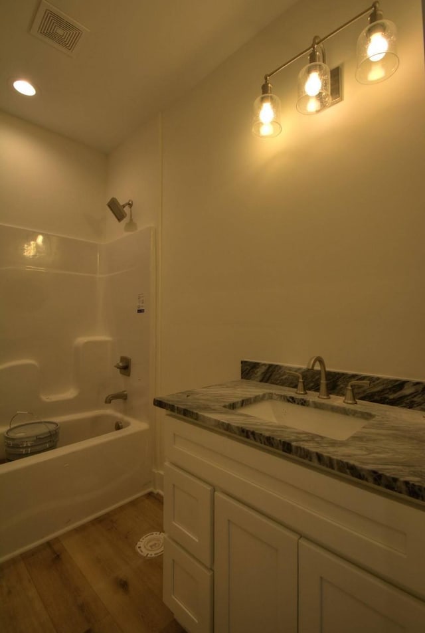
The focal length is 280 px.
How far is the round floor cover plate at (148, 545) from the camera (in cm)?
146.3
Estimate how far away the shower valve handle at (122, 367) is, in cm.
218.2
